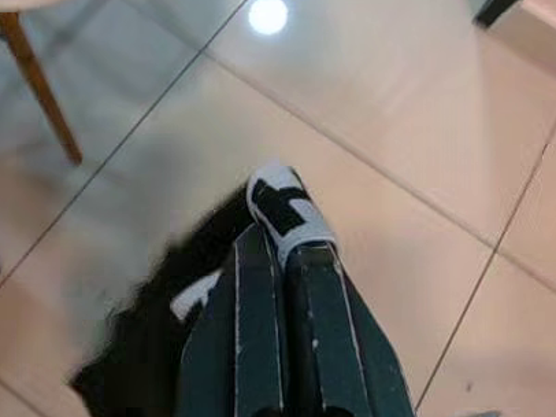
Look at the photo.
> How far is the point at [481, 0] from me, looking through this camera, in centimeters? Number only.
107
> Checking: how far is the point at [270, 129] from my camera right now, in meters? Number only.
0.89
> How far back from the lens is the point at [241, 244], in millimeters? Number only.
95
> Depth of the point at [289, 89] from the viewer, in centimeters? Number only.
92
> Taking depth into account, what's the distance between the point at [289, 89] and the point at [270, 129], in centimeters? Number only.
8
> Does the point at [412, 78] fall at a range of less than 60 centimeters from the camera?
no
